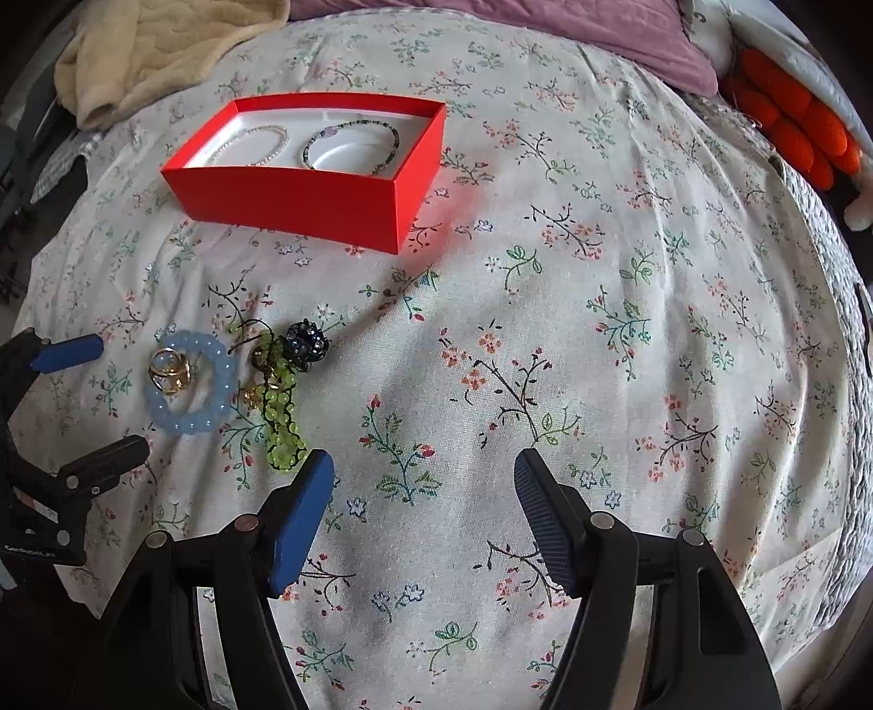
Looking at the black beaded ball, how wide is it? 2.3 cm
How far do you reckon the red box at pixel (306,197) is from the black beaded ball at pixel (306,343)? 8.2 cm
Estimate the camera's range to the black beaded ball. 15.9 cm
